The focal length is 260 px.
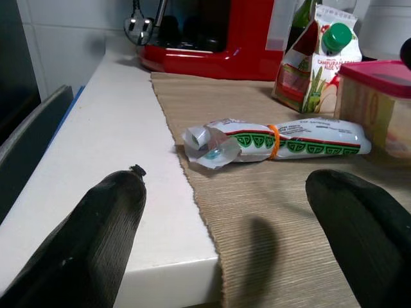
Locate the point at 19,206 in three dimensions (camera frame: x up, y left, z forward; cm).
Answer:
(-2.5, 9.4, 13.3)

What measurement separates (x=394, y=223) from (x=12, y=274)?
0.130 metres

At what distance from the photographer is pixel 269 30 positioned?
1.385 feet

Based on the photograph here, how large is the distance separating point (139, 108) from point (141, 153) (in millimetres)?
101

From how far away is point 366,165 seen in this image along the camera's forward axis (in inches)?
8.27

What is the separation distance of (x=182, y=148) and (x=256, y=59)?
0.299m

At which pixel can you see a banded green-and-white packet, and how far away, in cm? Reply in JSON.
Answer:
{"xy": [283, 140], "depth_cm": 19.0}

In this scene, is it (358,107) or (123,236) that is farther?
(358,107)

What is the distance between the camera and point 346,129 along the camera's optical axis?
0.654 feet

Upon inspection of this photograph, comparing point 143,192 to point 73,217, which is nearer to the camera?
point 73,217

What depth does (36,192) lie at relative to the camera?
144 mm

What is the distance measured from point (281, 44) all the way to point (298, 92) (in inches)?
6.63

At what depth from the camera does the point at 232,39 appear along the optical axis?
41.6cm

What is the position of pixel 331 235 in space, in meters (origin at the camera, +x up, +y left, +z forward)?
(-0.026, -0.042, 0.087)

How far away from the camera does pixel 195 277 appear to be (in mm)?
123

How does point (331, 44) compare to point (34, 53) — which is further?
point (34, 53)

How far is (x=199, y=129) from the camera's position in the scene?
17.4cm

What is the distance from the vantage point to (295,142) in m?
0.189
